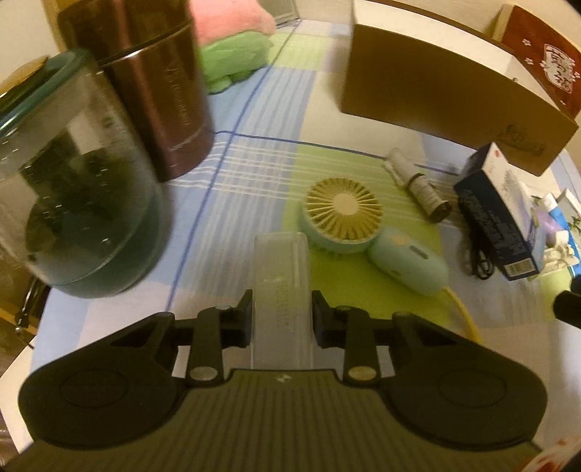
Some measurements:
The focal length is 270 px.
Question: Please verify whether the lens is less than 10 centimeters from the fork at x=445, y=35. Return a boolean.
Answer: This photo doesn't show any fork.

Question: Give the depth of the dark maroon canister at x=160, y=87 relative to the camera.
Answer: Approx. 16.9 centimeters.

Question: Which of these two is further from the camera: the spot at pixel x=121, y=380, the spot at pixel x=215, y=192?
Answer: The spot at pixel x=215, y=192.

Question: Of the two, the spot at pixel x=235, y=257 and the spot at pixel x=234, y=158, which one is farther back?
Answer: The spot at pixel x=234, y=158.

